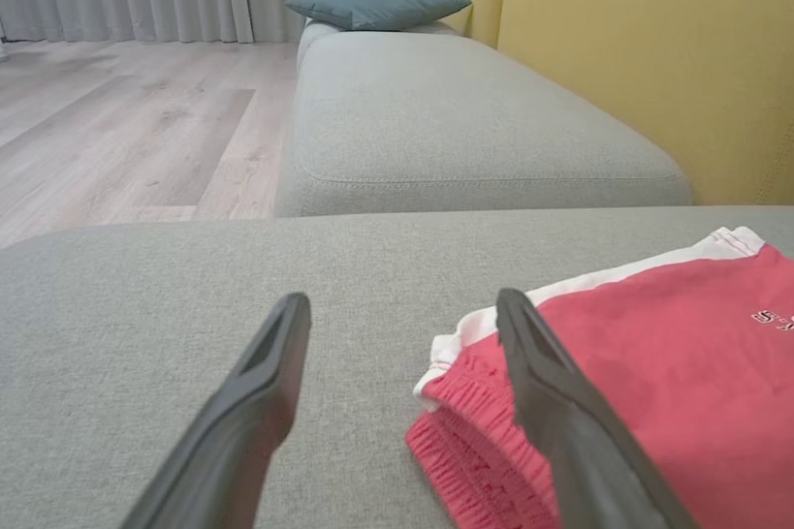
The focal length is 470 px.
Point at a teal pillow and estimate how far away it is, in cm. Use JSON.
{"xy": [385, 3], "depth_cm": 150.2}
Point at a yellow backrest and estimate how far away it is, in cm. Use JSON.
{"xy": [785, 27], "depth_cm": 53.8}
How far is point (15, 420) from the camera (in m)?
0.215
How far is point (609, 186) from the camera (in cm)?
60.4
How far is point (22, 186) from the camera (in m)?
1.264
